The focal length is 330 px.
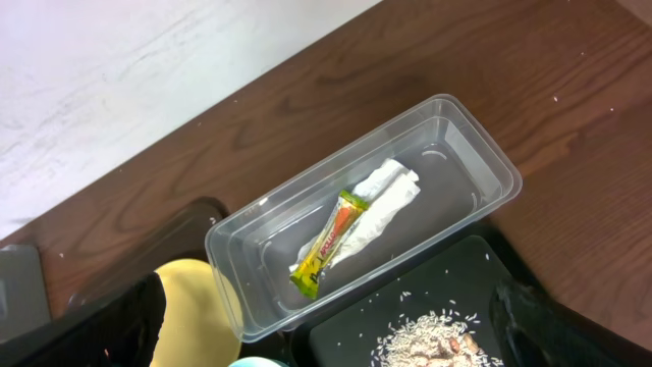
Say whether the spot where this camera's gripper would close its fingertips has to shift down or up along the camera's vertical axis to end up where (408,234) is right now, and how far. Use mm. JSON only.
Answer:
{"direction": "down", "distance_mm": 31}

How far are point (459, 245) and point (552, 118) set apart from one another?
0.657ft

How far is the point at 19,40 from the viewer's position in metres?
0.357

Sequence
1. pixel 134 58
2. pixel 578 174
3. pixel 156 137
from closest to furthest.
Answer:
1. pixel 578 174
2. pixel 134 58
3. pixel 156 137

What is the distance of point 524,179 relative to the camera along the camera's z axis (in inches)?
15.75

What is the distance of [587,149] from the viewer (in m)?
0.392

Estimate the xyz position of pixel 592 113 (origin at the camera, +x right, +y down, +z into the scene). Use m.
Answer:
(0.332, -0.084, 0.403)

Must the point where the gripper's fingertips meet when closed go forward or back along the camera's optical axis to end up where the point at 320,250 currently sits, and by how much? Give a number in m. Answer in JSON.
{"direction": "forward", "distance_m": 0.306}

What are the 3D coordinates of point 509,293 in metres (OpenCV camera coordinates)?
(0.049, 0.029, 0.086)

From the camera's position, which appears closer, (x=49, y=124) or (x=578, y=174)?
(x=578, y=174)

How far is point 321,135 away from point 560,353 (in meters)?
0.442

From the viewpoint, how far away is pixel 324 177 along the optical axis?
0.410 meters

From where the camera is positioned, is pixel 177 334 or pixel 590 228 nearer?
pixel 590 228

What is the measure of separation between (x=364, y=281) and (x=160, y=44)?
39.5cm

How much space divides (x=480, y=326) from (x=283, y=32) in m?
0.478

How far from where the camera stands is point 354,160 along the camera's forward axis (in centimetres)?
41.1

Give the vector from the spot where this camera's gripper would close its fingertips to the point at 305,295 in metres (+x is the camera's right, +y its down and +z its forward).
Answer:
(-0.021, 0.097, 0.290)

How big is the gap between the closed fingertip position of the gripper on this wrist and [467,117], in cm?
30.1

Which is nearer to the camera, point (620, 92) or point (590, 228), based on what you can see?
point (590, 228)

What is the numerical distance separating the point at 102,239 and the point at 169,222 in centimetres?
13.2

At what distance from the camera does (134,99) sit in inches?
19.03

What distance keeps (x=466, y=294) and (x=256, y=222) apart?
263 mm

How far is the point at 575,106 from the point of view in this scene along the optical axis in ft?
1.348

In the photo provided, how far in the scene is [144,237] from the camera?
1.716 ft

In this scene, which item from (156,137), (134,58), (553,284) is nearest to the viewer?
(553,284)

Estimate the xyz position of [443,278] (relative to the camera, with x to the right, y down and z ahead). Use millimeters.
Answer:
(143, 115, 391)

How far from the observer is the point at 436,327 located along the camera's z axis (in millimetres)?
376
